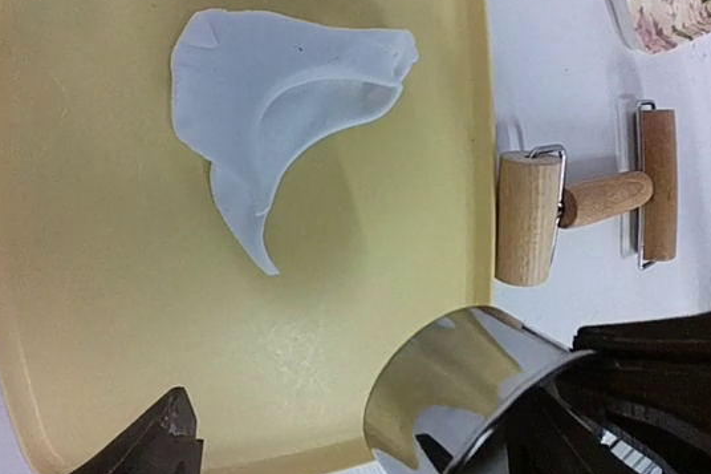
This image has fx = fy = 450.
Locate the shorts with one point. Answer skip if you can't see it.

skip

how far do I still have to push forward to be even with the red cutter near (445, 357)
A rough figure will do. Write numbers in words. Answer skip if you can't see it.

skip

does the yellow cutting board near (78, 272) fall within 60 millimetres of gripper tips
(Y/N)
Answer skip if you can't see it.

N

